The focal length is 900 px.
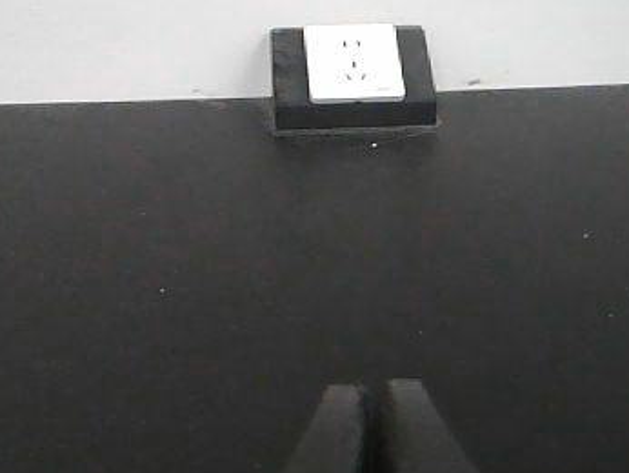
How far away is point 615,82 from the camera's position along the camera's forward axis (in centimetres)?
89.9

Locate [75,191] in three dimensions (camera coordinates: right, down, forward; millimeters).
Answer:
(-181, -34, 699)

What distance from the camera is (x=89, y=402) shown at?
0.481 meters

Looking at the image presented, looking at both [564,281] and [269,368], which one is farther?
[564,281]

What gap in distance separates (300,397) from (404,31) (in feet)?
1.522

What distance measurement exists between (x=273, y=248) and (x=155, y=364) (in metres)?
0.142

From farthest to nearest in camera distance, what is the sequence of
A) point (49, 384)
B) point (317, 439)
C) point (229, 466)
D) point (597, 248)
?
1. point (597, 248)
2. point (49, 384)
3. point (229, 466)
4. point (317, 439)

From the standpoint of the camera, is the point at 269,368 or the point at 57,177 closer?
the point at 269,368

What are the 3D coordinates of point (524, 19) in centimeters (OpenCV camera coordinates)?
(20.5, -21.2, 86.1)

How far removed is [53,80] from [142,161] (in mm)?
172

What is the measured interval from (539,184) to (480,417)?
0.947 feet

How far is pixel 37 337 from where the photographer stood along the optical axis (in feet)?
1.749

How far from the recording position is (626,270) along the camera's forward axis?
0.585 metres

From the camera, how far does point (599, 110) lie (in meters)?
0.835

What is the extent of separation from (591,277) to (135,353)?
0.952 feet

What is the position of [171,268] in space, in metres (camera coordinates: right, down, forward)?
(-0.094, 0.021, 0.600)

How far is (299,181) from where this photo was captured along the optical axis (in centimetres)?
71.3

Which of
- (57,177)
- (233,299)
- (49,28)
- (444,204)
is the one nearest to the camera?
(233,299)

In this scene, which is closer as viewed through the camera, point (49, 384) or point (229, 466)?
point (229, 466)

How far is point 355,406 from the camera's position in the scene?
107mm

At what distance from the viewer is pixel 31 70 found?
851mm

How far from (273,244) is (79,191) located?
17.2cm

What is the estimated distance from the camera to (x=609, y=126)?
79.9cm
